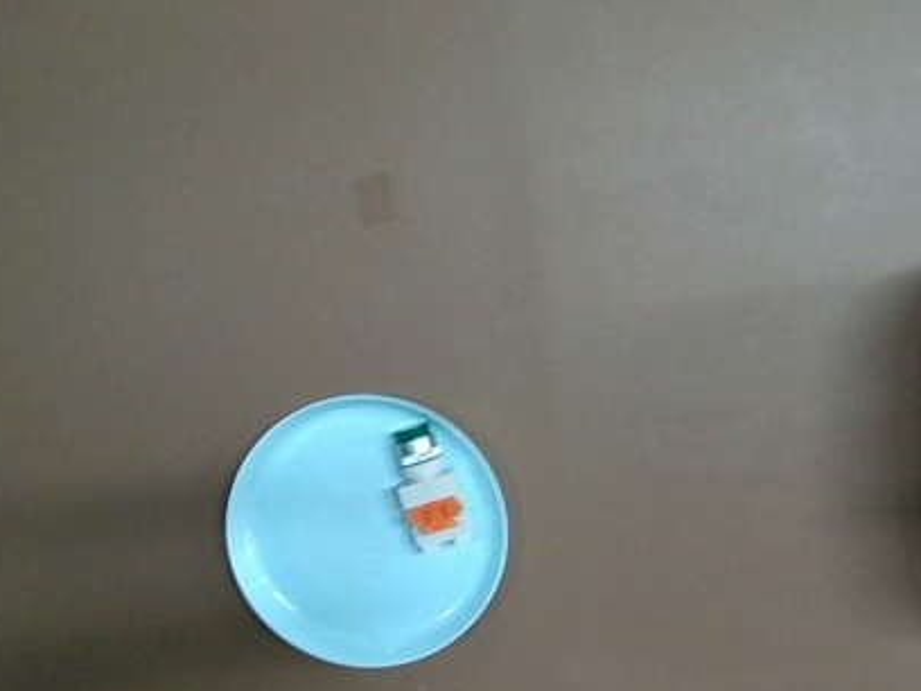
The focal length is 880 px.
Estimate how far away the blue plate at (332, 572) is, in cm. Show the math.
Physical span ≈ 18.4 cm
Edges: (226, 531), (506, 531)
Span in the image = 506 − 226 = 280 px
Distance from the camera = focal length × physical span / span in the image = 880 × 18.4 / 280 = 57.8 cm
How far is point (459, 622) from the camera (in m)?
0.59
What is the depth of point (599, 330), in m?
0.56
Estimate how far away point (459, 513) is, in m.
0.56
